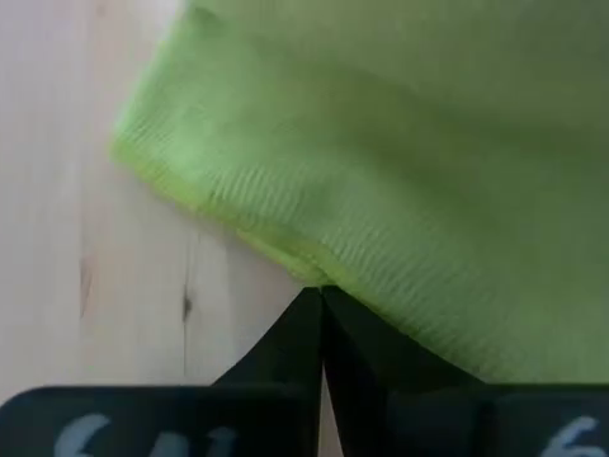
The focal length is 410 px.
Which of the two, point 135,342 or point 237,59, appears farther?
point 237,59

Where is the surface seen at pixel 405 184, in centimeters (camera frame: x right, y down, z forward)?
(2.7, -1.2, 11.2)

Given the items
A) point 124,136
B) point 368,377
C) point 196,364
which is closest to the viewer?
point 368,377

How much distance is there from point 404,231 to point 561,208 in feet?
0.131

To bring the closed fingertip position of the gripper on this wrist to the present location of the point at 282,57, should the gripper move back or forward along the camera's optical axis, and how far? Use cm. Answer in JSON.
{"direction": "forward", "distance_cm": 2.2}

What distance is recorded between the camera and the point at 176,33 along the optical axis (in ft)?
0.449

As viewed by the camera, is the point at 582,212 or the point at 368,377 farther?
the point at 582,212

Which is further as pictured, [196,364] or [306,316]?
[196,364]

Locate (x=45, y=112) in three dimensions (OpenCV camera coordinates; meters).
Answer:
(-0.091, -0.041, 0.138)

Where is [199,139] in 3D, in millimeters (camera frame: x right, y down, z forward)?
(-32, -27, 123)

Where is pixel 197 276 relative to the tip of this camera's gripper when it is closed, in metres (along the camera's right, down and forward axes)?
(-0.033, -0.007, 0.003)

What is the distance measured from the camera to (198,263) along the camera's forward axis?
0.372 ft

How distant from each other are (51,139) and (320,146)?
9.2 centimetres

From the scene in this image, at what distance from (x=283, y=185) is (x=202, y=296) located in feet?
0.123

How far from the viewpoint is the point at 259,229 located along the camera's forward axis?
11.1 cm

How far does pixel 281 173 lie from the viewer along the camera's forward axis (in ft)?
0.377

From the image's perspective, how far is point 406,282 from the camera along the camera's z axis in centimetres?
10.5

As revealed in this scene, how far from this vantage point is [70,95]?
0.140 metres

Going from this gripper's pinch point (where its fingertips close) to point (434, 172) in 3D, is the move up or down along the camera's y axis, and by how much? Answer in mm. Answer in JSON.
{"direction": "up", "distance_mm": 36}

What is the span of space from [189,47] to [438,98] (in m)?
0.081

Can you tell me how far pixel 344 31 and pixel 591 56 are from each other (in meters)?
0.071

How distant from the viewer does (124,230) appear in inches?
4.69

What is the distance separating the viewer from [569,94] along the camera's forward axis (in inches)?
4.64

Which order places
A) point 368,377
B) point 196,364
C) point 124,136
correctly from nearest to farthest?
point 368,377, point 196,364, point 124,136

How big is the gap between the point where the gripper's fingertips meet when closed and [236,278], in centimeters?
2.3

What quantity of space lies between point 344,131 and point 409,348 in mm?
69

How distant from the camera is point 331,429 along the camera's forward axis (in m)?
0.096
